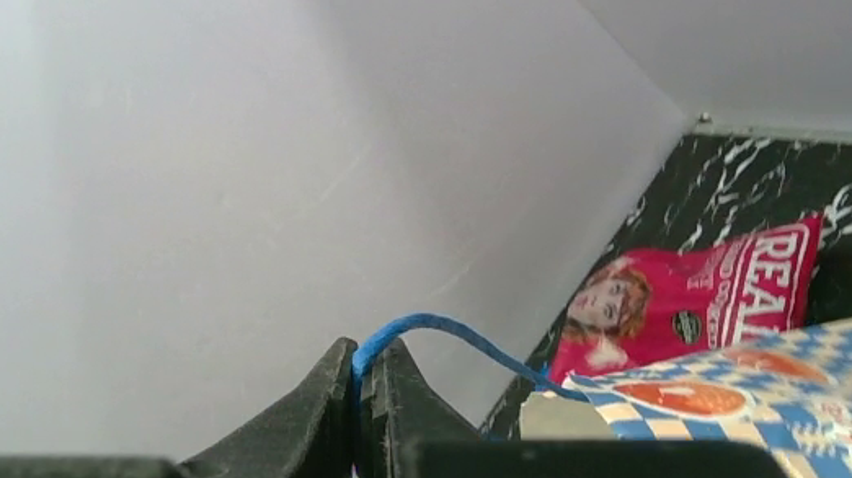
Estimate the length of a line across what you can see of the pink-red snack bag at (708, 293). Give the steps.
Physical size ≈ 22.8 cm
Opposite edges: (565, 322), (810, 273)
Apparent size = √((810 - 565)² + (322 - 273)²) = 250 px
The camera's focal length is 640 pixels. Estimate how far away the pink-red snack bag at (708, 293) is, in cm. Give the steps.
Depth = focal length · physical size / apparent size = 640 · 22.8 / 250 = 58.4 cm
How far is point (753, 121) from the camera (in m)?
0.723
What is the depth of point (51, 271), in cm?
64.6
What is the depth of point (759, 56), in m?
0.632
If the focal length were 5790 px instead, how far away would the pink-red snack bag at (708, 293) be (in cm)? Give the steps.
Depth = focal length · physical size / apparent size = 5790 · 22.8 / 250 = 528.0 cm
